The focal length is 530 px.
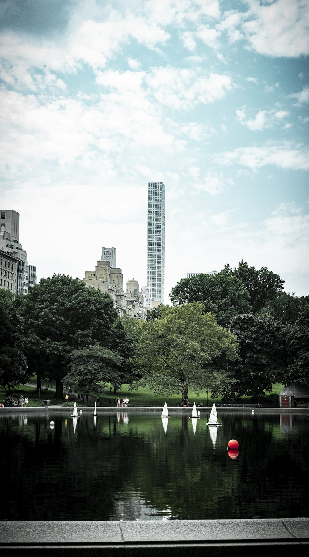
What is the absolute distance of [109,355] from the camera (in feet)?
236

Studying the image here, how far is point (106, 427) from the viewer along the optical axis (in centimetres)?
4109

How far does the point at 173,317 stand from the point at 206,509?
198 feet

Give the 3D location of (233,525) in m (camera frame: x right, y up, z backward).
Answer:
(1.24, -3.91, -8.34)

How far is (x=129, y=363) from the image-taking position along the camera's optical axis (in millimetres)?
79500

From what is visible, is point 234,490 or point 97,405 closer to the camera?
point 234,490

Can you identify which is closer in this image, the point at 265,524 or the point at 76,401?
the point at 265,524

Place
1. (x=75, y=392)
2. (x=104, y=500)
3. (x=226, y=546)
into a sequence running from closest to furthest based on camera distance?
(x=226, y=546), (x=104, y=500), (x=75, y=392)

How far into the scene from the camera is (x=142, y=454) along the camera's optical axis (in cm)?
2464

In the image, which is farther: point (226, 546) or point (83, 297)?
point (83, 297)

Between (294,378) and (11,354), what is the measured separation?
38.1 m

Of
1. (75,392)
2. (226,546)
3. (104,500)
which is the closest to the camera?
(226,546)

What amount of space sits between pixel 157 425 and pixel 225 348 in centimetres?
3018

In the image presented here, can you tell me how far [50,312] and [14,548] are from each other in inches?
2683

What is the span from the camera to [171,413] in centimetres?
6300

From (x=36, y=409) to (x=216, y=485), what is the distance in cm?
4740

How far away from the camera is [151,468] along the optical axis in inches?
807

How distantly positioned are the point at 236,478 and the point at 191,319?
56.3 metres

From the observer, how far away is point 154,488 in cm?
1644

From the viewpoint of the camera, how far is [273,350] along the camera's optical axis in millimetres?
76375

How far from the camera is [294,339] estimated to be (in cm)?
7425

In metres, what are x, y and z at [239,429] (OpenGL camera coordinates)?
(6.51, -11.63, -40.62)

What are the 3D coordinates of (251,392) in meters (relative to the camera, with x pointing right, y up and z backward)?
(14.15, -16.48, -76.50)
